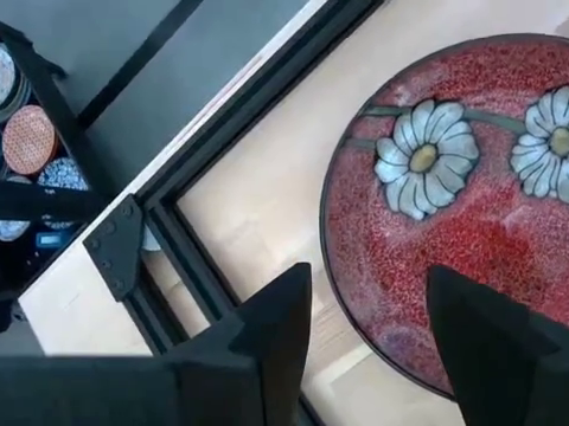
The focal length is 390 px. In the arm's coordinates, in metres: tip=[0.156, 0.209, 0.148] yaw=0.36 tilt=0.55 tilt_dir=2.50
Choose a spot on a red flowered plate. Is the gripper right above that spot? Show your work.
Red flowered plate: at (526, 202)
Spot straight below the gripper: (426, 269)
Gap right in the picture ≈ 0.060 m
Gap up in the picture ≈ 0.040 m
Picture right, in the arm's axes = (cos(yaw), sin(yaw)) = (cos(0.36), sin(0.36)) = (0.936, 0.352)
Picture up, in the arm's axes = (-sin(yaw), cos(yaw)) = (-0.352, 0.936)
Move = gap right · picture right + gap up · picture up = 0.060 · (0.936, 0.352) + 0.040 · (-0.352, 0.936) = (0.042, 0.059) m
Target = tip + move = (0.156, 0.209) + (0.042, 0.059) = (0.198, 0.268) m
Distance to move = √(0.042² + 0.059²) = 0.072 m
Lined up (within 0.02 m)? 0.072 ≥ 0.02, so no
